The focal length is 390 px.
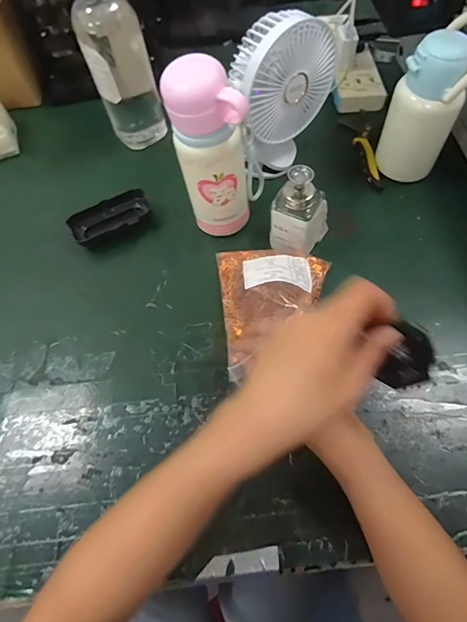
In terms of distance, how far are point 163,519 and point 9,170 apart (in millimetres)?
585

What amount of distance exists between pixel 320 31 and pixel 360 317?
0.364 metres

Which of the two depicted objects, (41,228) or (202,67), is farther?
(41,228)

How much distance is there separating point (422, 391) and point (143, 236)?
1.300ft

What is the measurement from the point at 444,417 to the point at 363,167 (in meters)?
0.358

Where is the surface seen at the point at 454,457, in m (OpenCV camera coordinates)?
(0.215, 0.141, 0.382)

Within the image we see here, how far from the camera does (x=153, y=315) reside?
48.1 cm

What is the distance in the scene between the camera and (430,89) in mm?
425

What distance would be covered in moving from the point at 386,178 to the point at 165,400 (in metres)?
0.427

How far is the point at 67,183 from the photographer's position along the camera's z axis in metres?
0.598

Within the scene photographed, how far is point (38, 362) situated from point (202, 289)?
205 millimetres

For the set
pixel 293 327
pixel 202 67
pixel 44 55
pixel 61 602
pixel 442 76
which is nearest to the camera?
pixel 293 327

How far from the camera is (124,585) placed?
293 millimetres

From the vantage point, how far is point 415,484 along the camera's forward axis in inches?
14.93

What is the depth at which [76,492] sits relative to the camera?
1.323 feet

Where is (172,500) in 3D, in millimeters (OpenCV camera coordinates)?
(-40, 126, 275)

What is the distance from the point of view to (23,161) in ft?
2.049

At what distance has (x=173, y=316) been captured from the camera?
0.478 meters

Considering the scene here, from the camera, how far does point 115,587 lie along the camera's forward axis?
0.291 metres

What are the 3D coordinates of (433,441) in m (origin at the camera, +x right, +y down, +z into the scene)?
(0.200, 0.129, 0.392)

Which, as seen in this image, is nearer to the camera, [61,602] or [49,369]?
[61,602]

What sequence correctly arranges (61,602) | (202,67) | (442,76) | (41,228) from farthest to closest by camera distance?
(41,228), (442,76), (202,67), (61,602)
